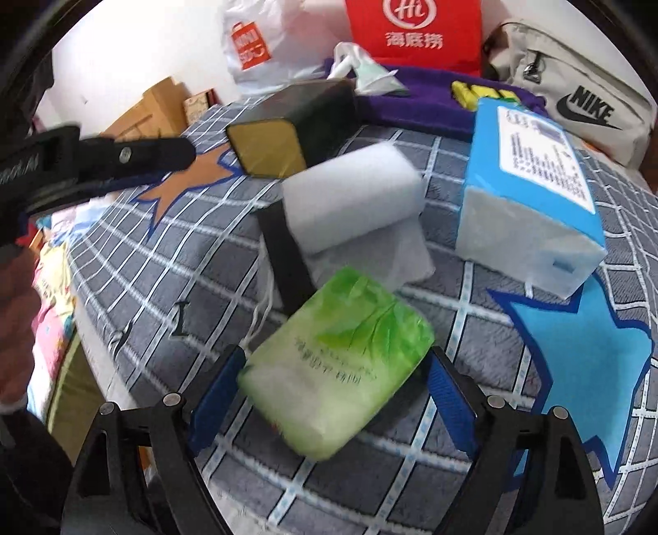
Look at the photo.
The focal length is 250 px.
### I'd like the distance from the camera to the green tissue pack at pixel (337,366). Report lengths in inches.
3.8 in.

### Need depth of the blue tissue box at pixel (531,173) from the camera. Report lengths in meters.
0.095 m.

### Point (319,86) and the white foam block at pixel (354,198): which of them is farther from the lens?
Point (319,86).

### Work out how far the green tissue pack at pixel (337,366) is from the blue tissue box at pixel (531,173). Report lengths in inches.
5.4 in.

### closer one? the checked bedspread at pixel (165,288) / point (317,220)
Point (317,220).

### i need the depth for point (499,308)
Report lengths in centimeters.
11.7 cm.

